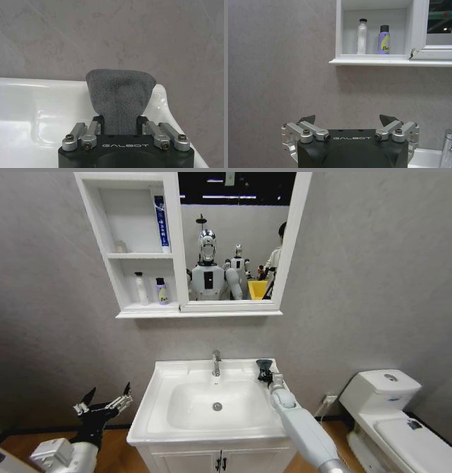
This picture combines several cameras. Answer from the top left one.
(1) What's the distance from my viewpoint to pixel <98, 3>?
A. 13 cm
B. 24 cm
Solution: B
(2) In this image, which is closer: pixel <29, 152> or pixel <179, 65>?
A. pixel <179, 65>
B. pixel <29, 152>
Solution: B
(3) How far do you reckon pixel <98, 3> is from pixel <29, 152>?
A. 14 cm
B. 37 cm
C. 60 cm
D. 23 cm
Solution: D
